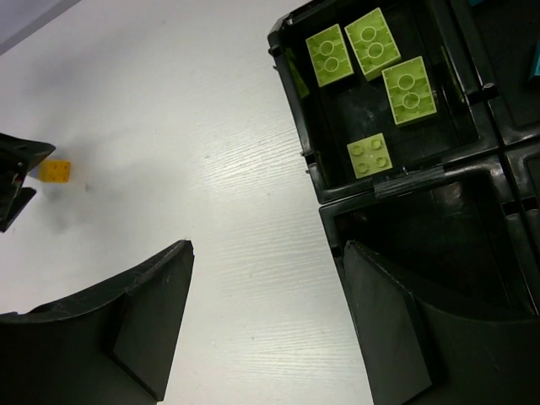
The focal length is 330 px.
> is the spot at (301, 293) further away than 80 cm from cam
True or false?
False
